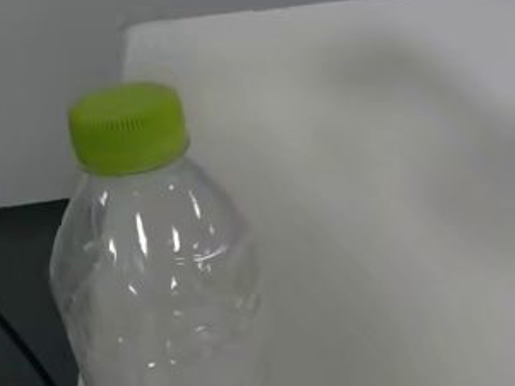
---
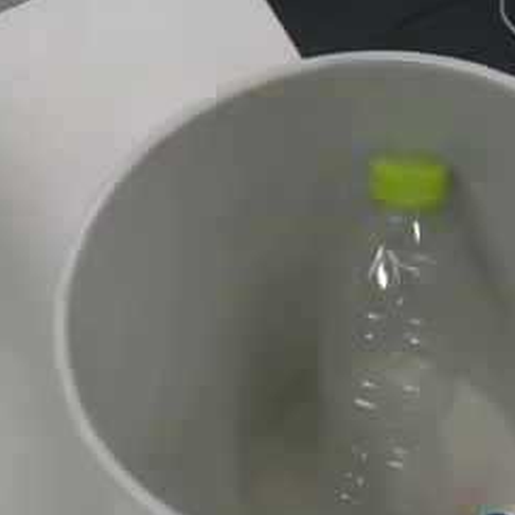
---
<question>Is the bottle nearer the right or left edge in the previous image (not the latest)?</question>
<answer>left</answer>
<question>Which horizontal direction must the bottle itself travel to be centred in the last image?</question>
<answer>left</answer>
